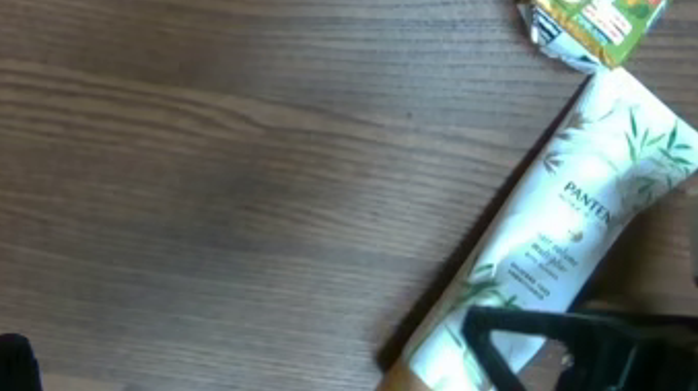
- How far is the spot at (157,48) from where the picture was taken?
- Measured from the camera, the spot at (157,48) is 0.332 metres away.
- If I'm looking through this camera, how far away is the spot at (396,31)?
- The distance between the camera and the spot at (396,31) comes out to 0.333 metres.
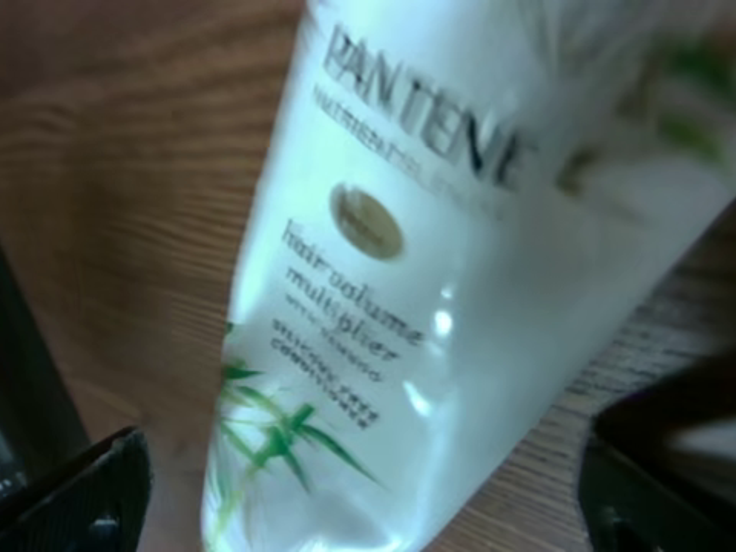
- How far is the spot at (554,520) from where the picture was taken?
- Measured from the camera, the spot at (554,520) is 0.113 metres away.
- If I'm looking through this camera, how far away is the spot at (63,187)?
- The distance between the camera and the spot at (63,187) comes out to 0.207 metres.
